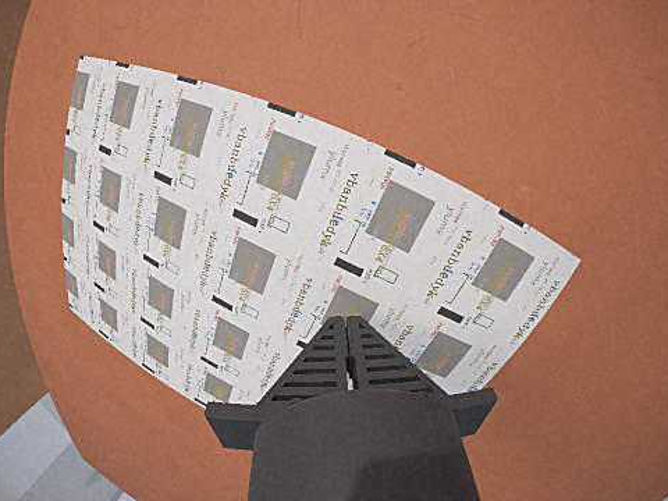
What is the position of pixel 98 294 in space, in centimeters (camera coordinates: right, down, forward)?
(-17.6, 3.3, 18.4)

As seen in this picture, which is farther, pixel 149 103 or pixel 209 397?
pixel 209 397

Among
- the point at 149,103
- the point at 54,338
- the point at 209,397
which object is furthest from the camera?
the point at 54,338

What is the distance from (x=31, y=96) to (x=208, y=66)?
0.620 ft

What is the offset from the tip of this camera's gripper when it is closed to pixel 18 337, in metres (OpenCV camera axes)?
(-0.731, 0.168, 0.297)

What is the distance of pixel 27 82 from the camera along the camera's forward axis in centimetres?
13.5

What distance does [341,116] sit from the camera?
0.112 meters

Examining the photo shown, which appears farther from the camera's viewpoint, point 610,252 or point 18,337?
point 18,337

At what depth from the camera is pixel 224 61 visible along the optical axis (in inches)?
4.38

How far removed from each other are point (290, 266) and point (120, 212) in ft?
0.361

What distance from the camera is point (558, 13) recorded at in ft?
0.246

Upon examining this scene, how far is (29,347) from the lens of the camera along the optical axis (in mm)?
473

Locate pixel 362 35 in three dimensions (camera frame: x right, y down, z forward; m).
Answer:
(0.011, -0.082, 0.098)

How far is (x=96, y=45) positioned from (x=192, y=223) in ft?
0.432

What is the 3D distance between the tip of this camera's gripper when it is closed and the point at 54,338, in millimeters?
346

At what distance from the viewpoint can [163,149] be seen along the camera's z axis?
0.131 meters

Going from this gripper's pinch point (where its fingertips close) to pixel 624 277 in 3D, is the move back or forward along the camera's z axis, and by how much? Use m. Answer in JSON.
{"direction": "back", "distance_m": 0.028}

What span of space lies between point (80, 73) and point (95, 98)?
2.8 cm

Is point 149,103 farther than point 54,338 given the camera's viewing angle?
No

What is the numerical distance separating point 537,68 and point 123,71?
0.196m

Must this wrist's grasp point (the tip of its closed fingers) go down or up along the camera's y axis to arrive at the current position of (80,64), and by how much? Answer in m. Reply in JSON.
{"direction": "up", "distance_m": 0.151}

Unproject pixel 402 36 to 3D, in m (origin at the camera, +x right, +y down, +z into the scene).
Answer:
(0.026, -0.080, 0.095)

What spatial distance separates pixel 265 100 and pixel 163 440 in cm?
32.8

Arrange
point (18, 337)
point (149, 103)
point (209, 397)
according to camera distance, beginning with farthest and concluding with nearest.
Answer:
1. point (18, 337)
2. point (209, 397)
3. point (149, 103)

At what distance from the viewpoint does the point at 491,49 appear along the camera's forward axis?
0.294ft

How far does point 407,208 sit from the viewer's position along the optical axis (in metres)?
0.119

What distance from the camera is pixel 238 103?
117 mm
